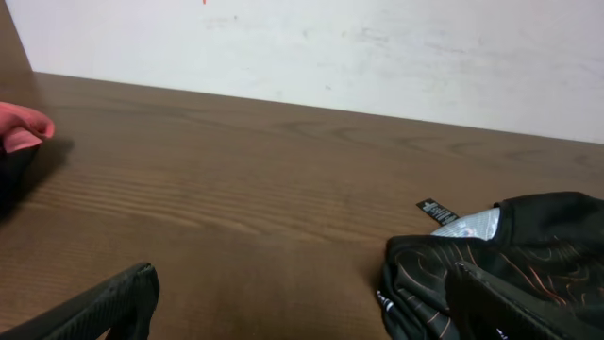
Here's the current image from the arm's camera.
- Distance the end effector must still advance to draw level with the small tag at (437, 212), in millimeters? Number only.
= 251
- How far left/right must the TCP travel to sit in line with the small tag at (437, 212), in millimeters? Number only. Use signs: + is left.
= -167
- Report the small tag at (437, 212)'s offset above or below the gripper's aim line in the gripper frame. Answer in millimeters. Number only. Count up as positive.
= -143
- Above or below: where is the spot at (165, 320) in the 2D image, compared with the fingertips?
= below
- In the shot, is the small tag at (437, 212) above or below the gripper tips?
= above
